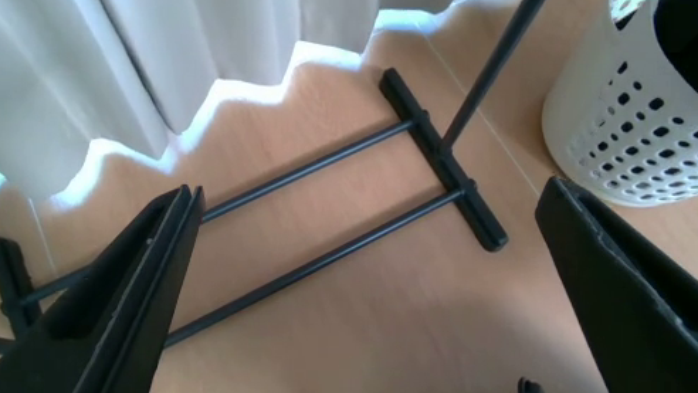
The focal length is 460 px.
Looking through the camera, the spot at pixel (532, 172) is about 36 in away.
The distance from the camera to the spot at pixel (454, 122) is 31 in.
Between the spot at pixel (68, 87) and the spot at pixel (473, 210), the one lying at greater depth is the spot at pixel (473, 210).
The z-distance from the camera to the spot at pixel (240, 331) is 29 in.
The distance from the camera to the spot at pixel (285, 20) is 31 in.
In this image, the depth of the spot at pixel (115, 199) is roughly 32 in.
